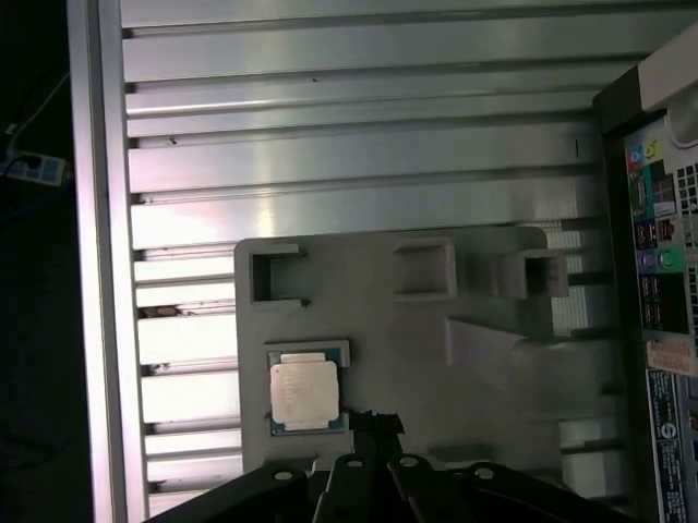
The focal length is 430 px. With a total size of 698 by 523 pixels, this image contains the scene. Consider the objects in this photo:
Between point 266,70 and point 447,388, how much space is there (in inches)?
10.13

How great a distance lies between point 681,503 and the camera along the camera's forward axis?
286 millimetres

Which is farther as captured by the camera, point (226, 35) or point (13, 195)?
point (13, 195)

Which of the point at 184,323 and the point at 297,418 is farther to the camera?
the point at 184,323

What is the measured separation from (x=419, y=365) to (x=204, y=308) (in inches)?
6.03

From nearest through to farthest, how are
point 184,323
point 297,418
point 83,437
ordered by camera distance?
point 297,418 → point 184,323 → point 83,437

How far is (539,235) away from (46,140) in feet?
4.13

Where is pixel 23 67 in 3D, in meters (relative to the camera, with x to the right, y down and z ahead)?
(-0.853, -0.524, 1.118)

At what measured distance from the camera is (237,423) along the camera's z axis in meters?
0.29

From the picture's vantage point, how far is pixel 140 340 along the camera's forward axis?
0.969 ft

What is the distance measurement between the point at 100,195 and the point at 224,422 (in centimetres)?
18.0

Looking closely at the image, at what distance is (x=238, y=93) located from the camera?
305mm

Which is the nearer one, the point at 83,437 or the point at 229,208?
the point at 229,208

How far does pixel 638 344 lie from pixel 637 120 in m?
0.15

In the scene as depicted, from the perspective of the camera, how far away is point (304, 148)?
0.30 meters

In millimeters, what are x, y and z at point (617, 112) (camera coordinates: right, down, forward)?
(175, -100, 277)

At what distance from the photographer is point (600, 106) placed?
0.963ft

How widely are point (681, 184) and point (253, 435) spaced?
0.31 metres

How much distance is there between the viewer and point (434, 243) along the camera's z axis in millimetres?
262

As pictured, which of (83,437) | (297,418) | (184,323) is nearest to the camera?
(297,418)

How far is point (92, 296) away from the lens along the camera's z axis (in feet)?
0.97

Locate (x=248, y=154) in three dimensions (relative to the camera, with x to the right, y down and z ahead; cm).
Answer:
(-7.1, -7.9, 30.3)

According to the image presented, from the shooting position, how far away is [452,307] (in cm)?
29.7
